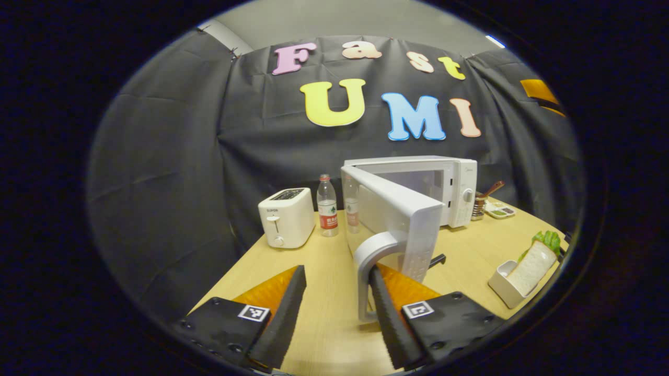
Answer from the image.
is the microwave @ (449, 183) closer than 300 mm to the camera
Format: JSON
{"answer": false}
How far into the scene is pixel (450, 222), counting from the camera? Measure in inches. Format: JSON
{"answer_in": 19.0}
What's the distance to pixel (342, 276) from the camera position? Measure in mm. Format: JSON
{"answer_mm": 365}
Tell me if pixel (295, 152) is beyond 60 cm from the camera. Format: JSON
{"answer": true}
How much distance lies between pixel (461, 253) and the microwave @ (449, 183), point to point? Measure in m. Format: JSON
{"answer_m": 0.255}
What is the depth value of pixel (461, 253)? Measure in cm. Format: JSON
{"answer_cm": 34.8}
